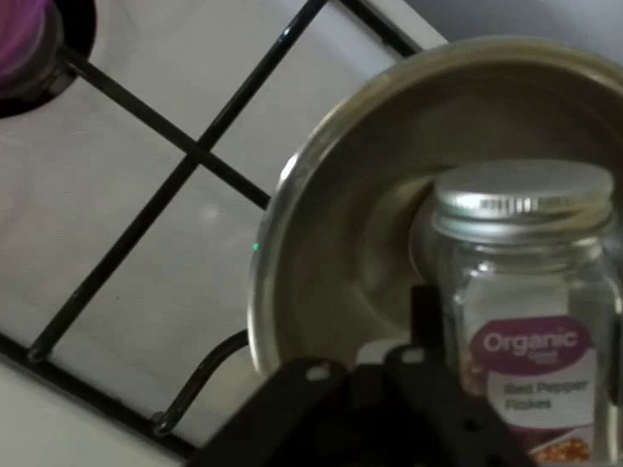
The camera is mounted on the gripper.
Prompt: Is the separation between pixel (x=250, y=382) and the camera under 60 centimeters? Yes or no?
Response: yes

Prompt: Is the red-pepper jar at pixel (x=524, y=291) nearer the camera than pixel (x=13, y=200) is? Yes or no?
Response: yes

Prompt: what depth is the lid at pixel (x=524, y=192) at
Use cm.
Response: 13.0 centimeters

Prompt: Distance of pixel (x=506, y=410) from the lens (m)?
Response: 0.137 meters

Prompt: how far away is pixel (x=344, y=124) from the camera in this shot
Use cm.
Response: 18.2 centimeters

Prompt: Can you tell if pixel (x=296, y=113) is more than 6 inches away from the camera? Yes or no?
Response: yes

